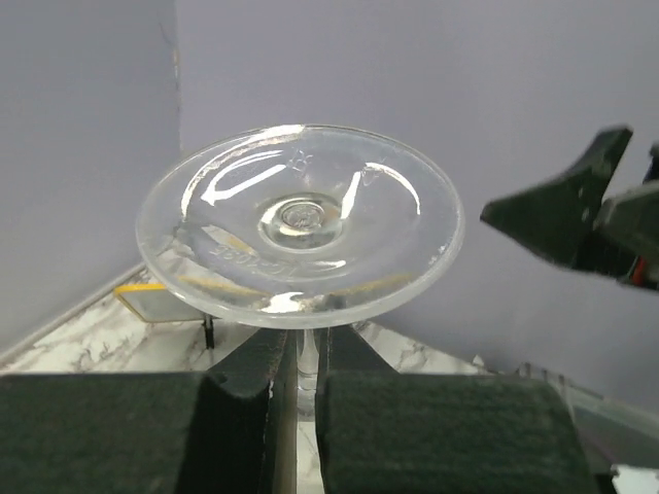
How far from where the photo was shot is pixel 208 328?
66.0cm

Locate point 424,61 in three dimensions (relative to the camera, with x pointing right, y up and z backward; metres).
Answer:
(0.125, 0.260, -0.546)

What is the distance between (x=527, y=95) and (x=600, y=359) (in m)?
0.464

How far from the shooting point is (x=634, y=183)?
52.0 centimetres

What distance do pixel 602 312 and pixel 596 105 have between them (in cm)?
32.9

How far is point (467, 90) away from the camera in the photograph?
0.544 meters

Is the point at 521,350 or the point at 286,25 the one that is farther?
the point at 521,350

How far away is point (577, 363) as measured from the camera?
2.297 ft

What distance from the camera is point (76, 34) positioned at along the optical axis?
1.730 feet

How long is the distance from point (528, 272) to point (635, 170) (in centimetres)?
20.8

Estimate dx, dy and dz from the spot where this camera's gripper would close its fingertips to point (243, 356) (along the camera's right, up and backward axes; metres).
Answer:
(-0.013, -0.004, 0.061)

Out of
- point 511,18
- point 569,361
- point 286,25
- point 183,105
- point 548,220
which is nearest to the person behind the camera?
point 548,220

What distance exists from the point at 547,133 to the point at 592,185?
325 millimetres

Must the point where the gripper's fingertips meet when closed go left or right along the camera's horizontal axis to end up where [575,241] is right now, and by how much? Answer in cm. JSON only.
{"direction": "right", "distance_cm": 16.4}

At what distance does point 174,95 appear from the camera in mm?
734

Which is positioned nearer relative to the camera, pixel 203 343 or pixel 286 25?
pixel 286 25

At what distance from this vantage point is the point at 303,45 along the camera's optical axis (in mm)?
608

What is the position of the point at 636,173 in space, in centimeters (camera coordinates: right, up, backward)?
(39.1, 10.1, -51.3)

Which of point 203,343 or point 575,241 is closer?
point 575,241

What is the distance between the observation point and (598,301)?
0.630 meters

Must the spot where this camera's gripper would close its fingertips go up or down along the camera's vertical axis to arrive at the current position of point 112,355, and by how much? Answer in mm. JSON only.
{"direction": "down", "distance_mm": 142}

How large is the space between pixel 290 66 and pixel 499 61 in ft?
1.017

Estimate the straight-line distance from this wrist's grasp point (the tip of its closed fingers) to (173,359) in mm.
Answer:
559

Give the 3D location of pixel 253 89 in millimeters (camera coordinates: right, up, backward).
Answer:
(-134, 276, -681)

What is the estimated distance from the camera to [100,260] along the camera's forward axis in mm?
713

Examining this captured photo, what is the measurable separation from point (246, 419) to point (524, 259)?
26.58 inches

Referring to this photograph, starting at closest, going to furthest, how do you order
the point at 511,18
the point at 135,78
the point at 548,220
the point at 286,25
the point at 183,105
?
the point at 548,220 → the point at 511,18 → the point at 286,25 → the point at 135,78 → the point at 183,105
